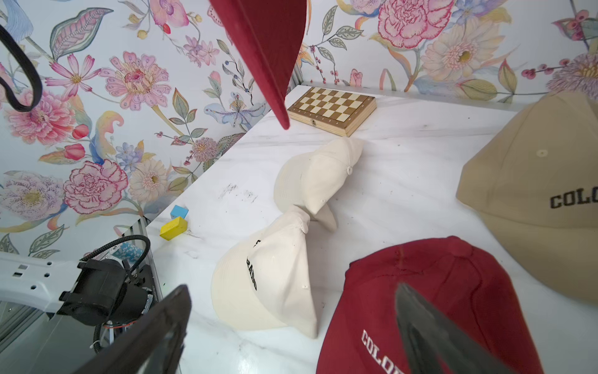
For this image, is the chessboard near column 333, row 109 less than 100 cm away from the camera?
yes
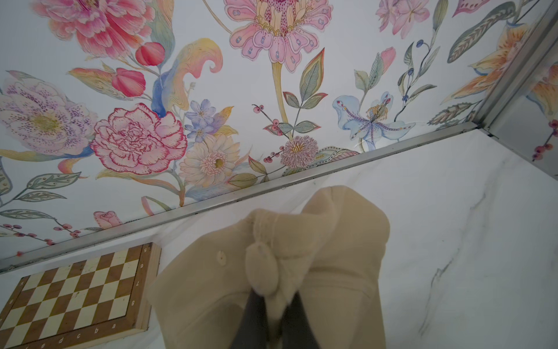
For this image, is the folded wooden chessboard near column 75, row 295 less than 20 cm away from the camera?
no
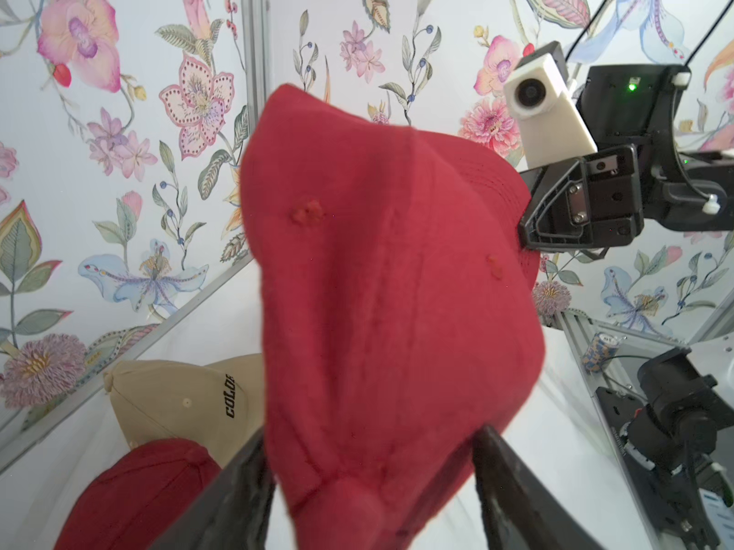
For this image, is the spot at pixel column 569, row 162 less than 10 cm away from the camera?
no
